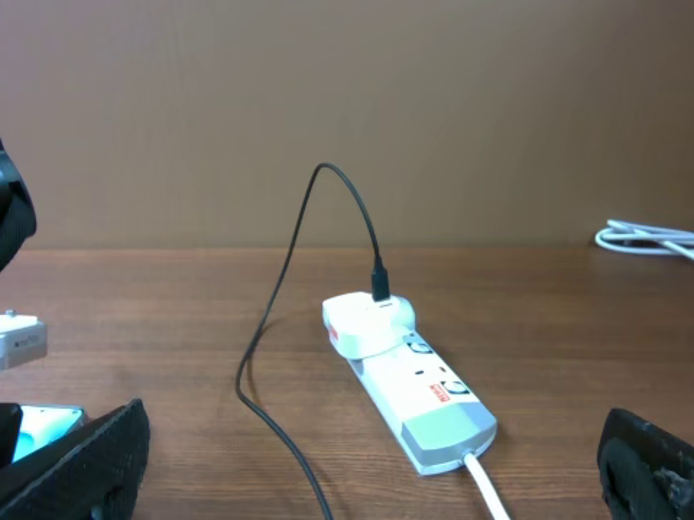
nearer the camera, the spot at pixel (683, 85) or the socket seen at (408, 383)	The socket seen at (408, 383).
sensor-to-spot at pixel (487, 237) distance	64 cm.
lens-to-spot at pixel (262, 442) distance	34 cm.
